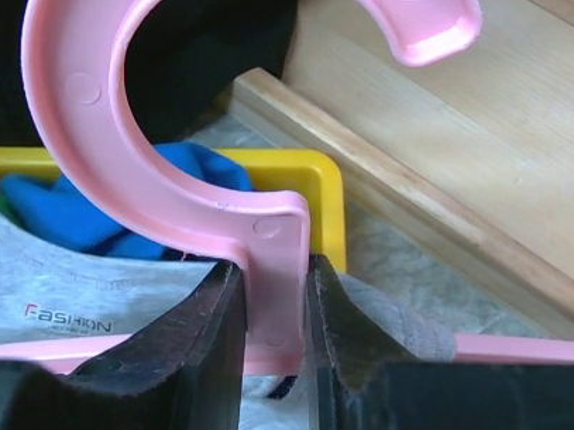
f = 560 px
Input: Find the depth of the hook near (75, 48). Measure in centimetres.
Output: That's 9.2 centimetres.
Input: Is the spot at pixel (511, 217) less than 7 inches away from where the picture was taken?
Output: no
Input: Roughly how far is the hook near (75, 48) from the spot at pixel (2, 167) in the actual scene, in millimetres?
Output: About 239 millimetres.
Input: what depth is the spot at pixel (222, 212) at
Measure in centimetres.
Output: Roughly 11.3 centimetres.
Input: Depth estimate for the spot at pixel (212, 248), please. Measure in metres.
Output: I'd estimate 0.118 metres.
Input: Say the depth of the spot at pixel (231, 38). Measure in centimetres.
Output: Maybe 34.4 centimetres.
